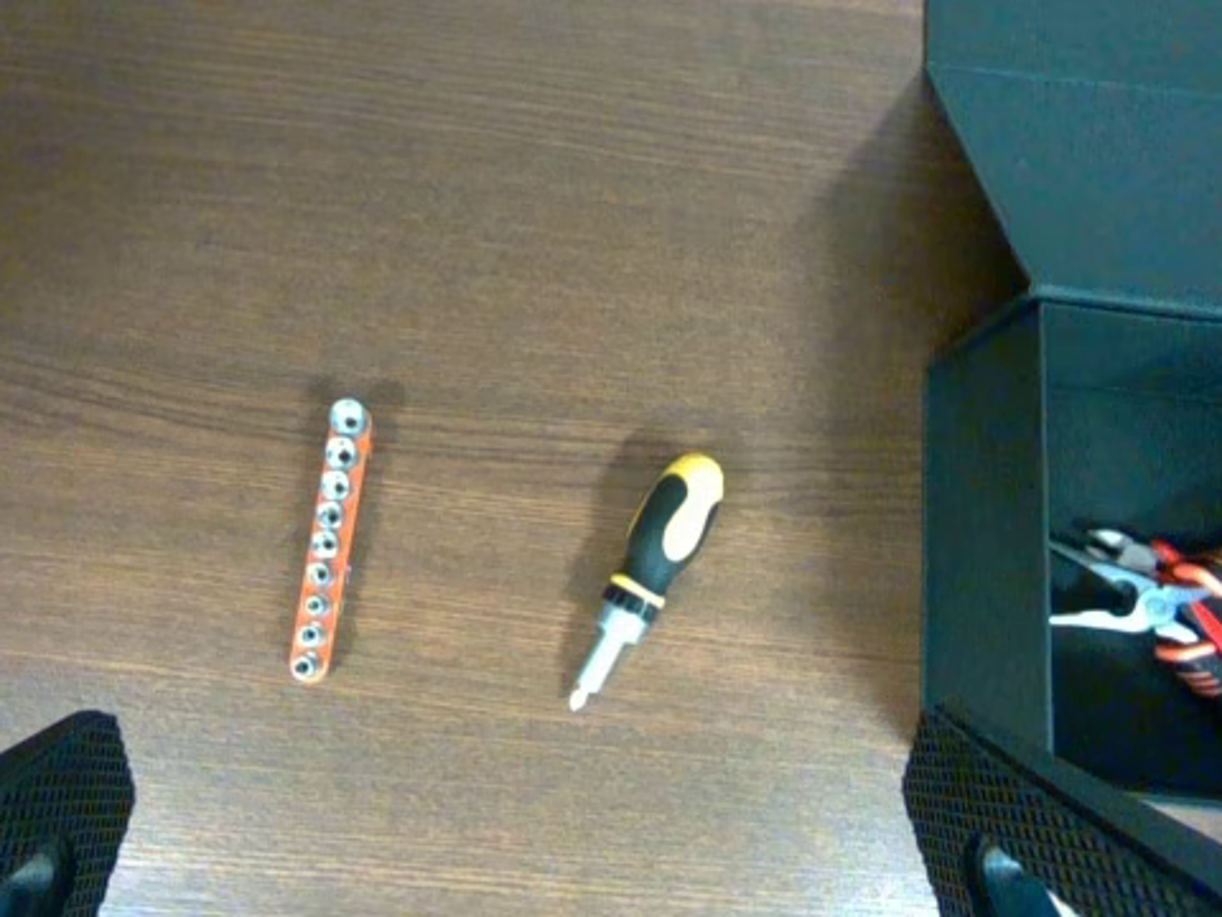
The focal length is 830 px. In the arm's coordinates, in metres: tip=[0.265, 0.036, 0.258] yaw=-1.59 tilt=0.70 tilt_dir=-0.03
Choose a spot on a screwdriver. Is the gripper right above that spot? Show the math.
Screwdriver: at (670, 523)
Going straight down, the gripper lands at: (510, 689)
Offset right in the image ≈ 0.065 m
Offset up in the image ≈ 0.068 m
Image right, in the arm's axes = (cos(yaw), sin(yaw)) = (cos(-1.59), sin(-1.59)) = (-0.019, -1.000)
Image up, in the arm's axes = (-sin(yaw), cos(yaw)) = (1.000, -0.019)
Move = offset right × image right + offset up × image up = 0.065 × (-0.019, -1.000) + 0.068 × (1.000, -0.019) = (0.067, -0.066) m
Goal = tip + move = (0.265, 0.036) + (0.067, -0.066) = (0.332, -0.030) m
Length of the move = √(0.067² + (-0.066)²) = 0.094 m
Lined up (within 0.02 m)? 0.094 ≥ 0.02, so no
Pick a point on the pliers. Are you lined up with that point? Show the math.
Pliers: at (1197, 589)
Going straight down, the gripper lands at: (510, 689)
Offset right in the image ≈ 0.297 m
Offset up in the image ≈ 0.045 m
Image right, in the arm's axes = (cos(yaw), sin(yaw)) = (cos(-1.59), sin(-1.59)) = (-0.019, -1.000)
Image up, in the arm's axes = (-sin(yaw), cos(yaw)) = (1.000, -0.019)
Move = offset right × image right + offset up × image up = 0.297 × (-0.019, -1.000) + 0.045 × (1.000, -0.019) = (0.039, -0.298) m
Goal = tip + move = (0.265, 0.036) + (0.039, -0.298) = (0.304, -0.262) m
Length of the move = √(0.039² + (-0.298)²) = 0.301 m
Lined up (within 0.02 m)? 0.301 ≥ 0.02, so no
